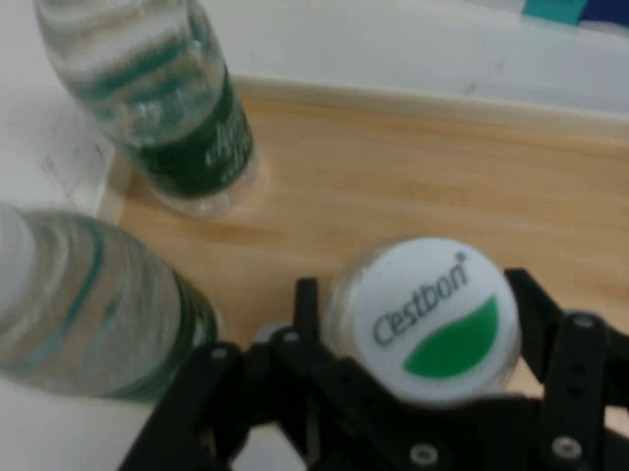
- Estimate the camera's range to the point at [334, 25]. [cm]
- It's 38.0 centimetres away.
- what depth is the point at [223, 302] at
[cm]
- Depth: 32.1 centimetres.
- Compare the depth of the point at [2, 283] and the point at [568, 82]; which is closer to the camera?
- The point at [2, 283] sits closer.
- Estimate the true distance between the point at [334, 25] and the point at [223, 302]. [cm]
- The distance is about 19.1 centimetres.
